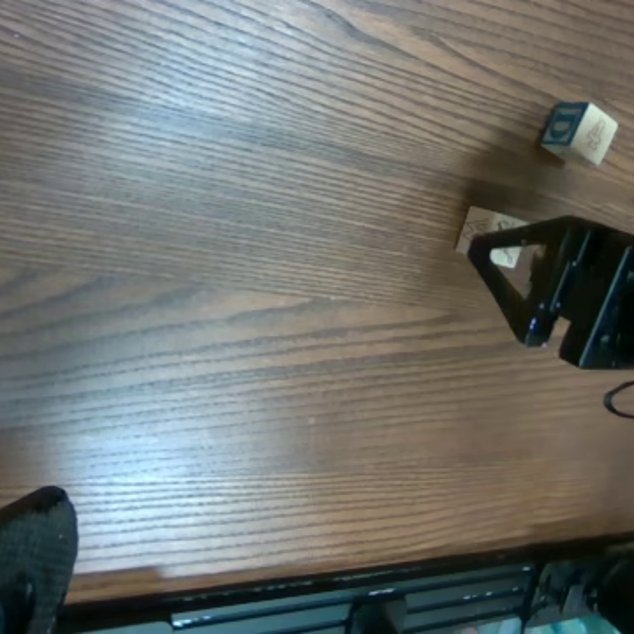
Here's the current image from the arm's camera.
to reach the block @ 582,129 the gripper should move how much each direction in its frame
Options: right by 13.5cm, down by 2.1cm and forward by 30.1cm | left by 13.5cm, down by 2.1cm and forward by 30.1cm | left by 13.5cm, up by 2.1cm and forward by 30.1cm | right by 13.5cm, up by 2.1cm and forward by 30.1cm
right by 13.5cm, up by 2.1cm and forward by 30.1cm
